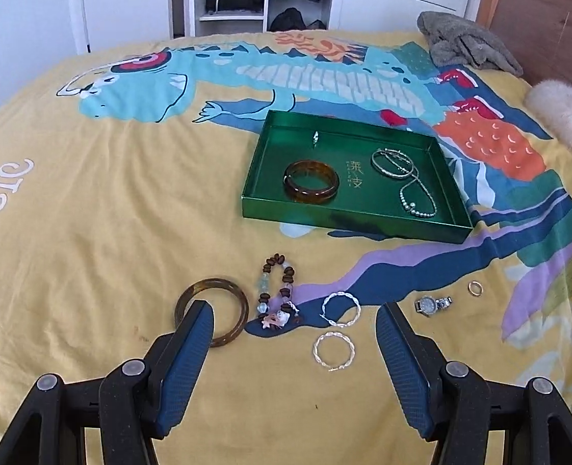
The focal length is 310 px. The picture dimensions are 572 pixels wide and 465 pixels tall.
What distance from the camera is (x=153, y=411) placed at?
0.209 feet

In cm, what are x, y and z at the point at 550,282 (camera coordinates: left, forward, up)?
(-37.3, 32.4, -7.4)

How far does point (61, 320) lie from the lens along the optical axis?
269 mm

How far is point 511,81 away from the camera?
656 millimetres

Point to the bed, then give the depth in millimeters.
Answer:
(84, 233), 352 millimeters

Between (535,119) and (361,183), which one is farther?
(535,119)

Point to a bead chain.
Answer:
[414, 185]

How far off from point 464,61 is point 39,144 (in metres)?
1.127

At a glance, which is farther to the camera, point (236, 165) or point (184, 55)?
point (184, 55)

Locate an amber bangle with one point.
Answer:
(312,182)

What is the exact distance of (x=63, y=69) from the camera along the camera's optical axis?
0.817 meters

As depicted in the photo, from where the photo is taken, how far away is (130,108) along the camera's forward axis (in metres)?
0.555

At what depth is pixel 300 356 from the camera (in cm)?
28.3

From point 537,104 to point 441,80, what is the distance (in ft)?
0.983

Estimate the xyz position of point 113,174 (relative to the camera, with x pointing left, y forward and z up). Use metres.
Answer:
(0.263, 0.423, 0.087)

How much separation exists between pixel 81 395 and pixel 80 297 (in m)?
0.286

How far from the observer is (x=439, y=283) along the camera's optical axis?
346 mm

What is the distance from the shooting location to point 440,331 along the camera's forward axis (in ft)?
0.991

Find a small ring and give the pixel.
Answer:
[314, 137]

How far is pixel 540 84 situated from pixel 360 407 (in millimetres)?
804

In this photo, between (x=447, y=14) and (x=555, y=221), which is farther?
(x=447, y=14)
